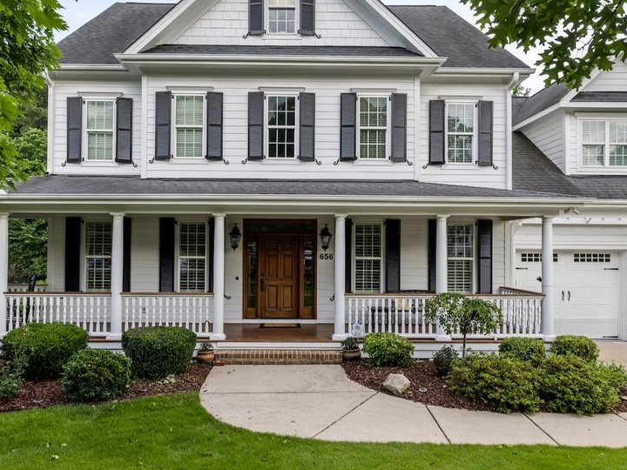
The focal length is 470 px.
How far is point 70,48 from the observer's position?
11.0 m

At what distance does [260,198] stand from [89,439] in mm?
4819

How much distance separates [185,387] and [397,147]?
6.66m

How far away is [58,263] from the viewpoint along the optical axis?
10.5m

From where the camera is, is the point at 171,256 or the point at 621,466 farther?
the point at 171,256

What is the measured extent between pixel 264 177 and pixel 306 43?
3.16 meters

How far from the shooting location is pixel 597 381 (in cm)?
682

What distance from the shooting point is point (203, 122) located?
10.4 meters

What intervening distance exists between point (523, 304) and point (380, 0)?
7094mm

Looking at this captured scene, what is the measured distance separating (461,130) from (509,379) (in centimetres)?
621

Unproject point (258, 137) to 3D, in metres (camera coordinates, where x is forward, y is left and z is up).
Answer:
(10.37, 1.25, 2.15)

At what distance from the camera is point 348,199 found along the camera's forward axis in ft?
28.8

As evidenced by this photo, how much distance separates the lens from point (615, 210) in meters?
11.8

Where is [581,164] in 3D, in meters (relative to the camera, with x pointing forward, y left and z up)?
(12.37, -6.81, 1.81)

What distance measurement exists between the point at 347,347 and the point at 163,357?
3.36 metres

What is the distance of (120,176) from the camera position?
10.5 m

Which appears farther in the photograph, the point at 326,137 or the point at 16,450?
the point at 326,137

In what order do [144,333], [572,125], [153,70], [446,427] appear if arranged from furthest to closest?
1. [572,125]
2. [153,70]
3. [144,333]
4. [446,427]

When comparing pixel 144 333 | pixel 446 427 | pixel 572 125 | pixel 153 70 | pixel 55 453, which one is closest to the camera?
pixel 55 453

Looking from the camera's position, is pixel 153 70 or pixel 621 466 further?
pixel 153 70

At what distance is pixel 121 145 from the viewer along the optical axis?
1059cm

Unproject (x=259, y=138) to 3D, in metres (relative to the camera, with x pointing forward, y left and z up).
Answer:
(10.37, 1.21, 2.13)

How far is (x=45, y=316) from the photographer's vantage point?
8.78m
